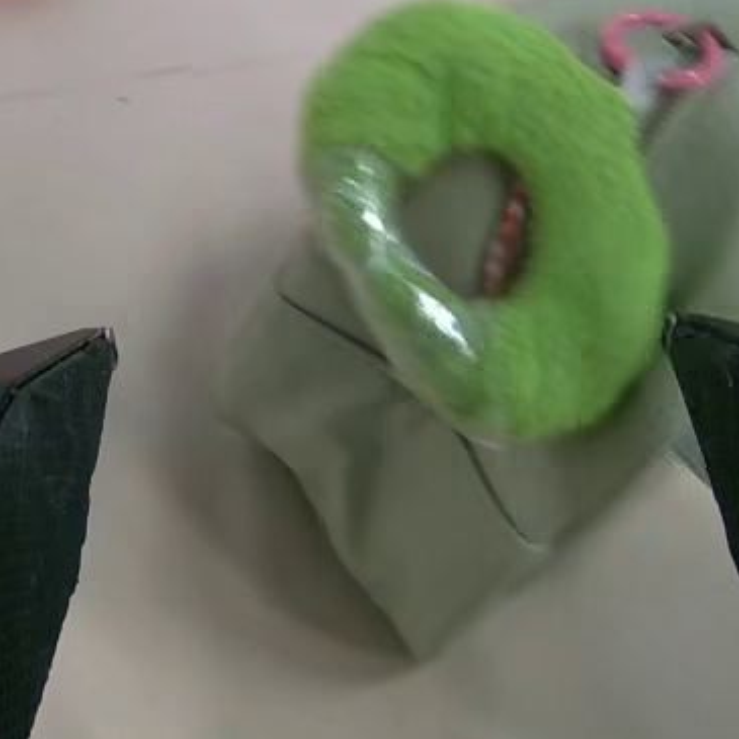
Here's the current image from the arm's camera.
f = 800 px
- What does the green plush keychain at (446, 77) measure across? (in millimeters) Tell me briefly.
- In reality, the green plush keychain at (446, 77) is 57 millimeters wide.
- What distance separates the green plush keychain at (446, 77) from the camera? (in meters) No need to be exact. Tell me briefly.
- In camera coordinates, the green plush keychain at (446, 77) has a depth of 0.14 meters.
